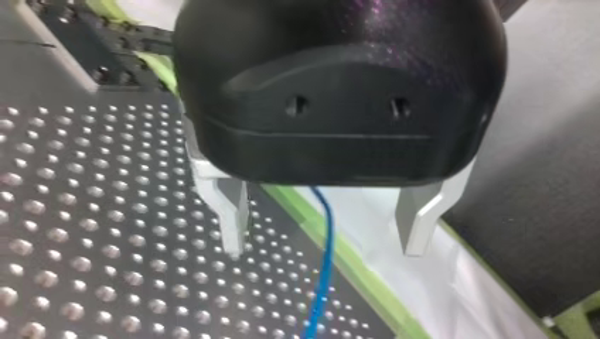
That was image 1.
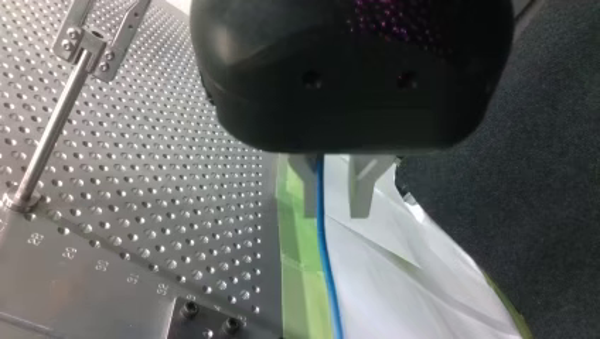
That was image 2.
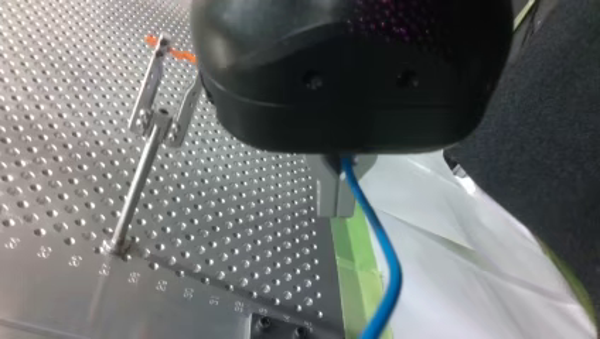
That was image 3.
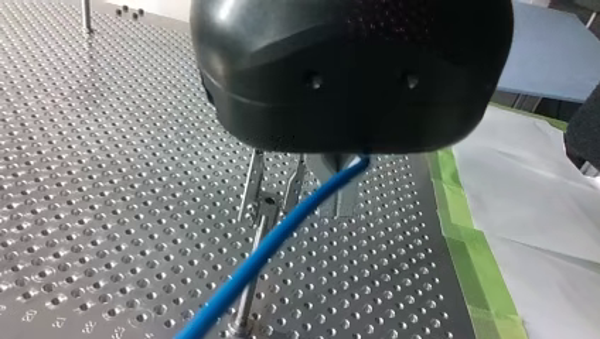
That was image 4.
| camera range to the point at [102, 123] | 49.4 centimetres |
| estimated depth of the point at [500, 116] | 81.8 centimetres |
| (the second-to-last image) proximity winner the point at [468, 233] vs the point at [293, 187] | the point at [293, 187] |
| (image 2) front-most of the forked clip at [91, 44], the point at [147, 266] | the forked clip at [91, 44] |
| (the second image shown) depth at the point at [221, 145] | 49.0 centimetres |
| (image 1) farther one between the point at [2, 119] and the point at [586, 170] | the point at [586, 170] |
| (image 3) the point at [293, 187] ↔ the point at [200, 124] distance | 13.1 centimetres |
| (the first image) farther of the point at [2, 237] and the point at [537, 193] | the point at [537, 193] |
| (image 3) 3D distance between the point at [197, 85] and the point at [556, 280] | 63.1 centimetres |
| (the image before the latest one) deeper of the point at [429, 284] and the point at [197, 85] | the point at [429, 284] |
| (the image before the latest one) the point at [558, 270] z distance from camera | 67.7 centimetres |
